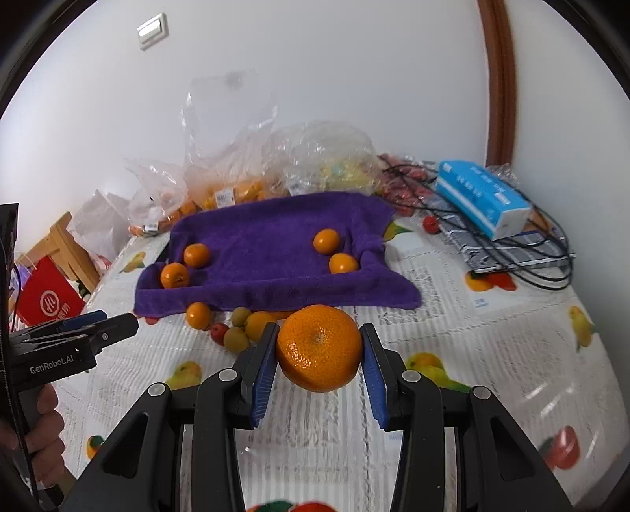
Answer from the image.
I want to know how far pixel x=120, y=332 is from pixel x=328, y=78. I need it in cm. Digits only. 54.6
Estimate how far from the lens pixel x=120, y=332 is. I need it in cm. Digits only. 13.2
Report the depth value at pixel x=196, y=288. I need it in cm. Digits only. 26.5
